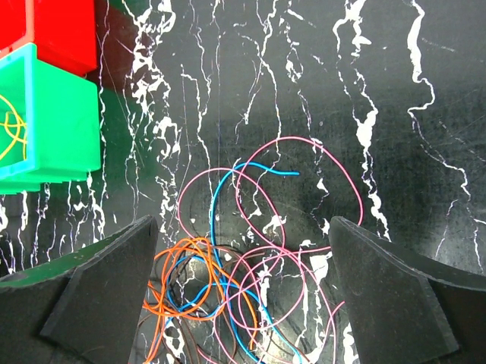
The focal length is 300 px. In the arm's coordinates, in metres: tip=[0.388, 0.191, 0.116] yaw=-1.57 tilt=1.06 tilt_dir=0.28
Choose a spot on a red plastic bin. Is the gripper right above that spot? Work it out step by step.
Red plastic bin: pixel (59, 26)
Going straight down, the gripper lands at: (298, 223)
Offset right in the picture ≈ -0.229 m
Offset up in the picture ≈ 0.204 m
Picture right, in the arm's axes = (cos(yaw), sin(yaw)) = (cos(-1.57), sin(-1.57)) = (0.001, -1.000)
Picture up, in the arm's axes = (-sin(yaw), cos(yaw)) = (1.000, 0.001)
Move = offset right * picture right + offset up * picture up = -0.229 * (0.001, -1.000) + 0.204 * (1.000, 0.001) = (0.204, 0.229) m
Goal = tip + move = (0.388, 0.191) + (0.204, 0.229) = (0.592, 0.420) m
Distance to move = sqrt(0.204^2 + 0.229^2) = 0.307 m
Lined up (within 0.02 m)? 0.307 >= 0.02, so no
